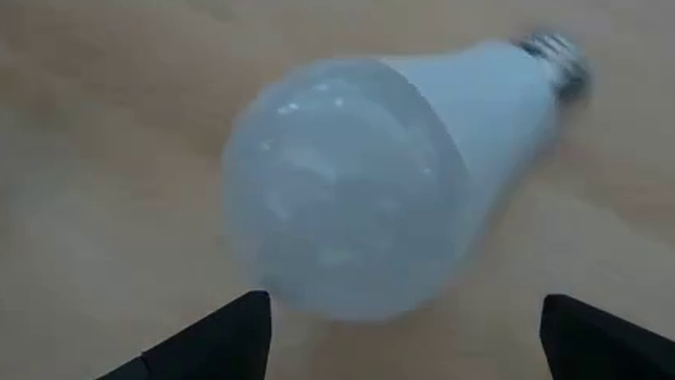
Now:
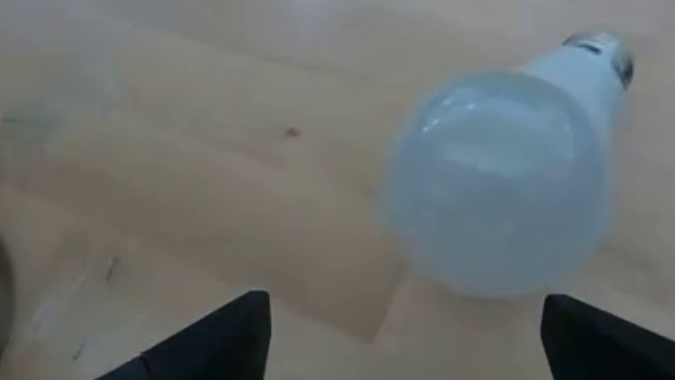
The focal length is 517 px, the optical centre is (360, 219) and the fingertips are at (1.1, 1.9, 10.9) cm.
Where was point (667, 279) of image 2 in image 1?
[597, 180]
